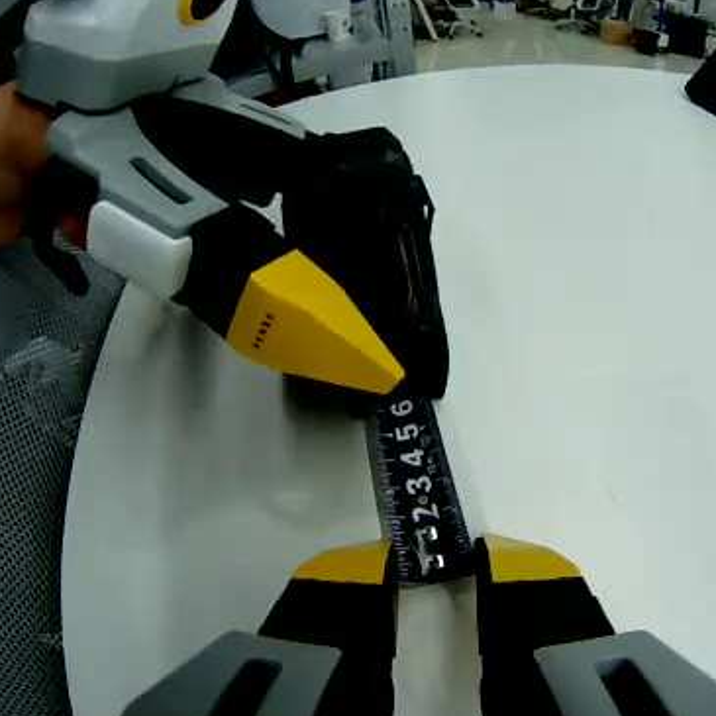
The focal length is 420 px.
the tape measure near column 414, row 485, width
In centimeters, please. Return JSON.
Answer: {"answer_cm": 2.4}
